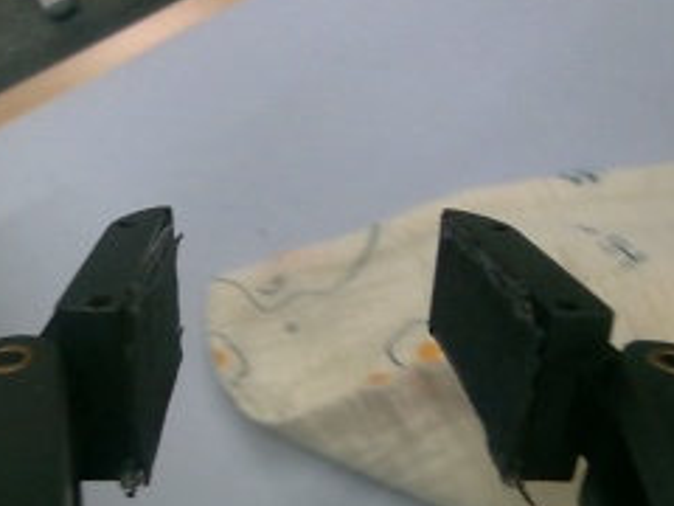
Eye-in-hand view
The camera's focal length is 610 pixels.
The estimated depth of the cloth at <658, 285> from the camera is 0.236m.
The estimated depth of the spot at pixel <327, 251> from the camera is 0.257m.
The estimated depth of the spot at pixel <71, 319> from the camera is 0.073m.
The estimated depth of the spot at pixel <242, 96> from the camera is 0.297m.
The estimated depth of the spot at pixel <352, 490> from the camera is 0.213m.
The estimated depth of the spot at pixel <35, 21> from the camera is 1.255m.
